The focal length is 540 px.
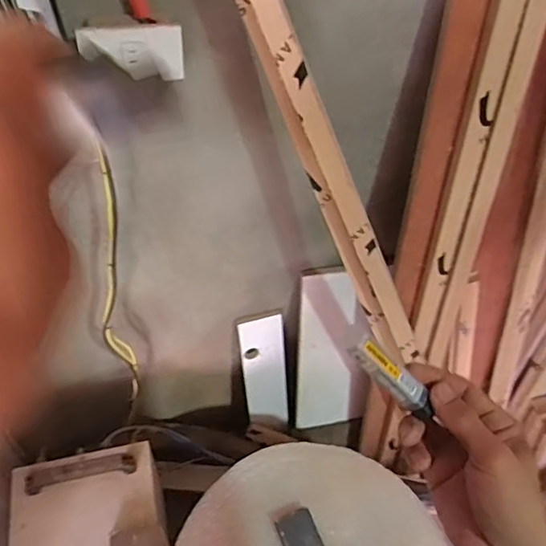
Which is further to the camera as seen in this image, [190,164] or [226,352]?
[226,352]

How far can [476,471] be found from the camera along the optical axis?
377 mm

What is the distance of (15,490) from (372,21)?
1.058m

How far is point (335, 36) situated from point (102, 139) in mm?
368

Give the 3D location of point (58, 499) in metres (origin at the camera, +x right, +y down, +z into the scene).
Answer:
(-0.404, 0.426, 1.009)

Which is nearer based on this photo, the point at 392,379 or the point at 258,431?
the point at 392,379

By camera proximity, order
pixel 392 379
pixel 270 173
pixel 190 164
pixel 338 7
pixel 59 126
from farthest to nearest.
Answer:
pixel 270 173 → pixel 190 164 → pixel 338 7 → pixel 392 379 → pixel 59 126

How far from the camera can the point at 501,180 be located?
94.1 cm

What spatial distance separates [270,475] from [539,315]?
77.1 cm

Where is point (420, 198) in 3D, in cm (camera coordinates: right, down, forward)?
(26.2, -13.2, 95.6)

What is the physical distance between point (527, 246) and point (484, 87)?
34.6 centimetres

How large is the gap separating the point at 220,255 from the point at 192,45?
0.400 m

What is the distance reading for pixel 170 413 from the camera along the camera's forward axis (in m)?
1.430

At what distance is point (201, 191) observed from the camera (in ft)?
2.875

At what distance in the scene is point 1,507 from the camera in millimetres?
1123

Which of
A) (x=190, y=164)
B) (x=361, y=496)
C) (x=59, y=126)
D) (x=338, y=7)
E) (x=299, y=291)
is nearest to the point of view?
(x=59, y=126)

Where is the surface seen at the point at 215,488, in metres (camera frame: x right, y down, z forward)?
(-0.111, 0.415, 1.034)

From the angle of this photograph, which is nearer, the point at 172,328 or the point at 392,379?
the point at 392,379

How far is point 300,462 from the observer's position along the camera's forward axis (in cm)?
106.2

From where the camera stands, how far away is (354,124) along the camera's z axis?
35.38 inches

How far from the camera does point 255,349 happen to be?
1.274 m

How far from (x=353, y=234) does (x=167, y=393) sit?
77.0 centimetres

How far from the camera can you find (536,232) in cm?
99.4
